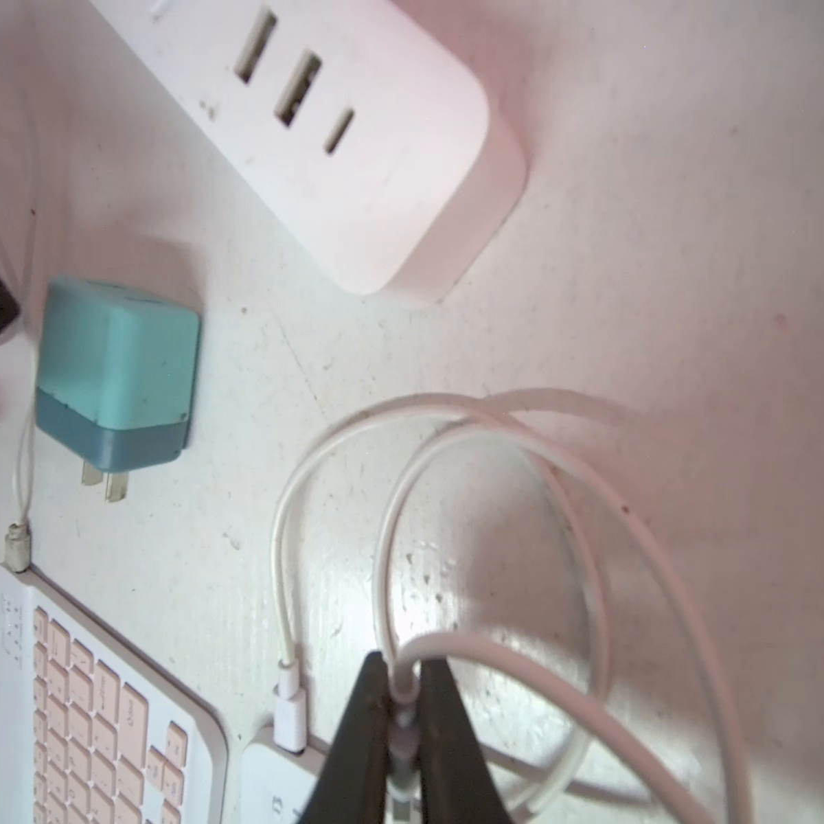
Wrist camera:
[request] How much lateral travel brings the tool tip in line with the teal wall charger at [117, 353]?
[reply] 3.1 inches to the left
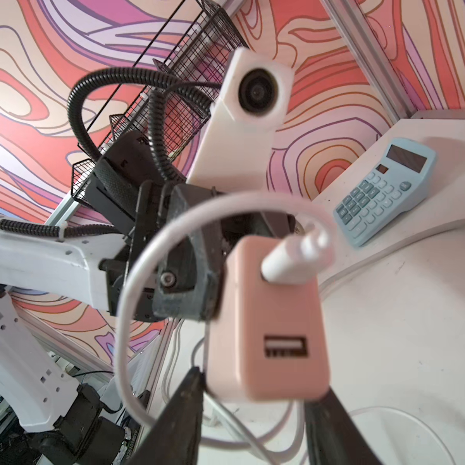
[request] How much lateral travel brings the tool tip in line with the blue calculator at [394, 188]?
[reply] 7.3 inches to the right
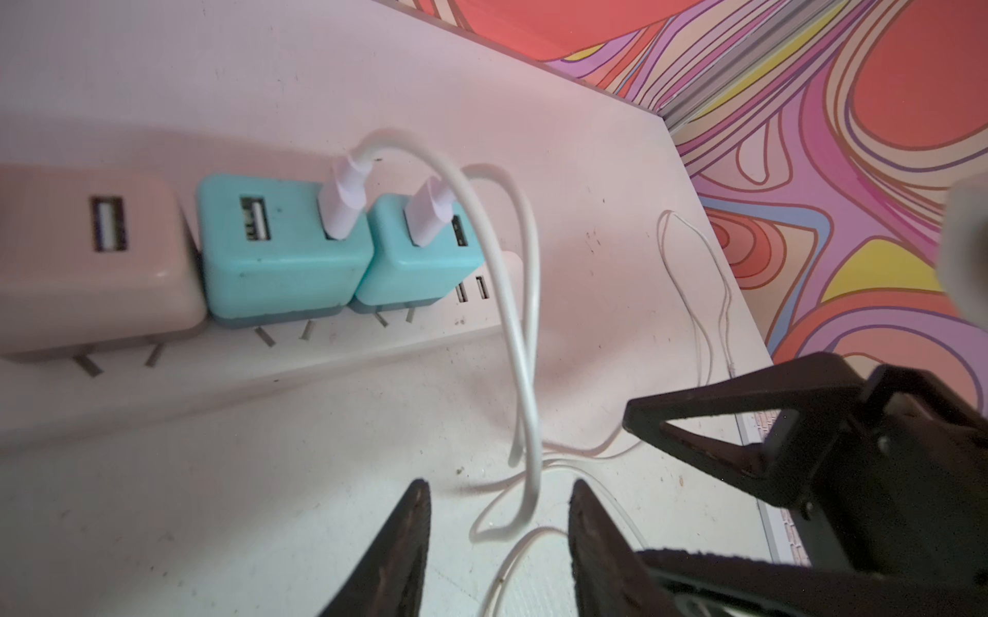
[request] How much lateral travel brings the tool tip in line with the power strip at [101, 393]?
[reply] 4.3 inches to the left
